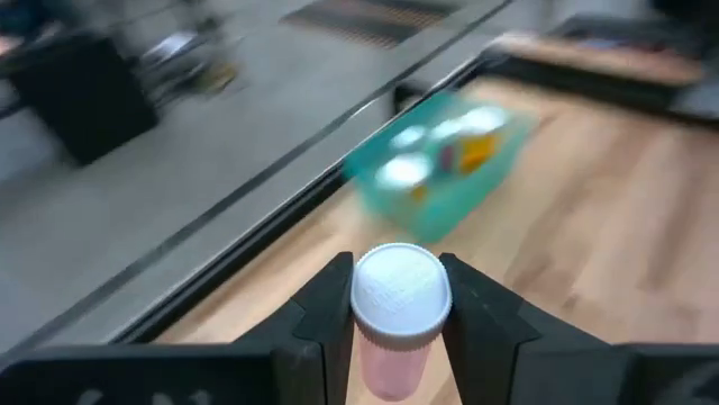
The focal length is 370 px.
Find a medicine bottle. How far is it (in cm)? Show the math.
Pixel: (396, 321)
Edge pixels: (356, 322), (444, 322)
Size in pixels = 444 − 356 = 88 px
Physical size ≈ 2.1 cm
Distance from the camera = focal length × physical size / size in pixels = 370 × 2.1 / 88 = 8.8 cm
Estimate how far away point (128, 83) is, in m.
2.10
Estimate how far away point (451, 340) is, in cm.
9.4
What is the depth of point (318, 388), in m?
0.06
